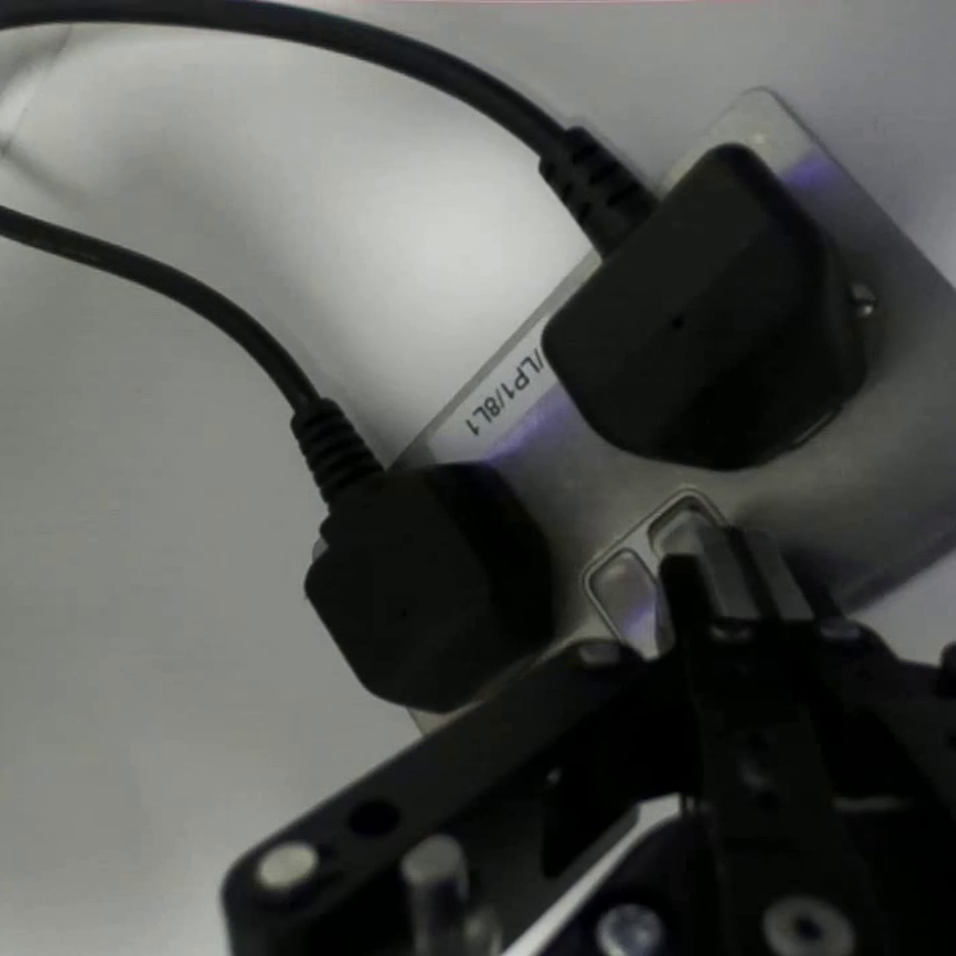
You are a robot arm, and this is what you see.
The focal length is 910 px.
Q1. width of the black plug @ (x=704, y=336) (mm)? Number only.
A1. 48

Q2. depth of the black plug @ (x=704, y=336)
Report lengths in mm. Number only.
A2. 147

